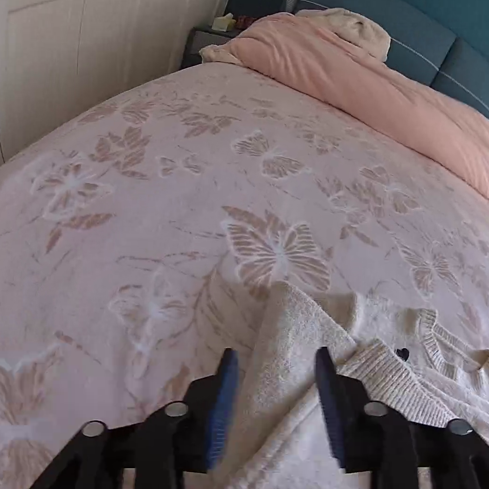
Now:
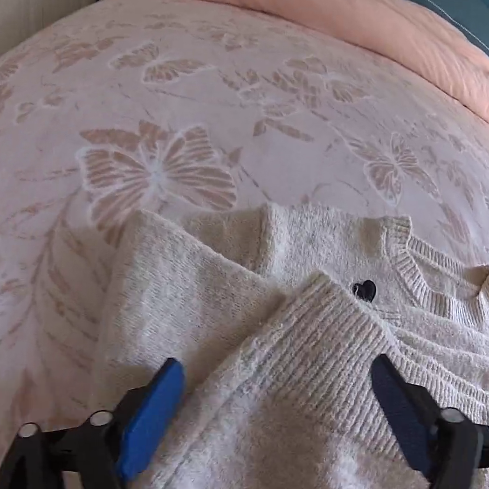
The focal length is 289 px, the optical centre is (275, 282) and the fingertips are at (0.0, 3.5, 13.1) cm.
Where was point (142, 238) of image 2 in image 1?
[289, 300]
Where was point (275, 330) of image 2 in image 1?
[357, 362]
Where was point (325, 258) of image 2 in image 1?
[381, 330]
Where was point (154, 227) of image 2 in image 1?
[295, 294]
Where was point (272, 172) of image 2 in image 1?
[352, 268]
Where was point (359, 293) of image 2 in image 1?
[398, 354]
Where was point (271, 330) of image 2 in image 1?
[355, 362]
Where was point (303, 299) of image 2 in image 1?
[368, 350]
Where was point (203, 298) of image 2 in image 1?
[320, 341]
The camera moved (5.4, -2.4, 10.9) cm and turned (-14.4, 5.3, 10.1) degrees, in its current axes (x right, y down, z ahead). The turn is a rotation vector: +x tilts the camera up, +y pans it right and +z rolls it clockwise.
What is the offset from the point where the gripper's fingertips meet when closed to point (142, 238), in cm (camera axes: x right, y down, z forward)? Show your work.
Same point in image 1: (289, 300)
Lens distortion: too large to triangulate
Depth ≈ 14.0 cm
Right of the camera ≈ -7.0 cm
Down from the camera ≈ -2.3 cm
Offset = (right, down, depth) − fingertips = (-7.0, -2.3, 14.0) − (0.0, 3.5, 13.1) = (-7.0, -5.8, 0.9) cm
Between the fingers? no
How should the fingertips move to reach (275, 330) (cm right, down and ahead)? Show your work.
Same point in image 1: (357, 362)
Lens distortion: too large to triangulate
Depth ≈ 13.7 cm
Right of the camera = (x − centre x) × depth ÷ focal length = (275 − 275) × 13.7 ÷ 289 = 0.0 cm
Down from the camera = (y − centre y) × depth ÷ focal length = (330 − 282) × 13.7 ÷ 289 = 2.3 cm
Offset = (right, down, depth) − fingertips = (0.0, 2.3, 13.7) − (0.0, 3.5, 13.1) = (0.0, -1.2, 0.6) cm
Between the fingers? maybe
